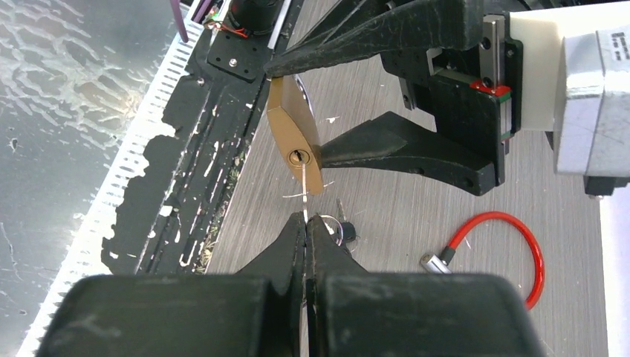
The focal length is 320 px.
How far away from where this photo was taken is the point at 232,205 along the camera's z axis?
40.6 cm

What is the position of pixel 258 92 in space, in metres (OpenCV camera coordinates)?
(-0.075, -0.128, 0.457)

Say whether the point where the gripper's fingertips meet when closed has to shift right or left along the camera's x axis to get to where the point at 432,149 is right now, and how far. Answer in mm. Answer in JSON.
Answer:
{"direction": "right", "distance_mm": 78}

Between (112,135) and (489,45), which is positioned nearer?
(489,45)

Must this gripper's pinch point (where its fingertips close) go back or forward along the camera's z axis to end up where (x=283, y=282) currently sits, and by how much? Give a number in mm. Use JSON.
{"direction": "back", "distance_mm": 77}

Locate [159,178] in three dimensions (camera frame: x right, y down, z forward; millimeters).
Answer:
(-180, -4, 381)

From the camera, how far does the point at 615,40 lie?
0.357 ft

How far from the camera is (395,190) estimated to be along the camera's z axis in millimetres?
495

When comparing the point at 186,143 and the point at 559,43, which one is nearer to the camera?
the point at 559,43

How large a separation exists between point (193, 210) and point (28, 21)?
29.1 cm

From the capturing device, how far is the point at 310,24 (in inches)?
20.42

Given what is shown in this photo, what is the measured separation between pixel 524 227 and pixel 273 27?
21.14 inches

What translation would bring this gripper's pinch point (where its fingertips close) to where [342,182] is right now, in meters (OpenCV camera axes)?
(0.049, -0.018, 0.317)

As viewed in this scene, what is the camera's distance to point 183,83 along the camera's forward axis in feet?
1.37

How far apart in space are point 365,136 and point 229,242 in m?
0.24

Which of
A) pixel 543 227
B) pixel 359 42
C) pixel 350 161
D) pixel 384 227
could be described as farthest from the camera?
pixel 543 227

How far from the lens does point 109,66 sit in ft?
1.28

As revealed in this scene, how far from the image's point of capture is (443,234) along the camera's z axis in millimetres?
504

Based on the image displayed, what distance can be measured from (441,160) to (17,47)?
46.8cm

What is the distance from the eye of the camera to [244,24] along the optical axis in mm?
453

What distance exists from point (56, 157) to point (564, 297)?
79.2cm

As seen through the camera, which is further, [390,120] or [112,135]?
[112,135]

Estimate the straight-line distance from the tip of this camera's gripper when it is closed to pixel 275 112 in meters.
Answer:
0.06

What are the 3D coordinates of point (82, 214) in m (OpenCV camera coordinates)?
(-0.248, 0.035, 0.346)

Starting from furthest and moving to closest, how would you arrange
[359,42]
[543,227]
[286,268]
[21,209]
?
1. [543,227]
2. [21,209]
3. [359,42]
4. [286,268]

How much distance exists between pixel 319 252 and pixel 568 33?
0.13m

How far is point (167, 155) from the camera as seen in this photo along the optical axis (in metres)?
0.39
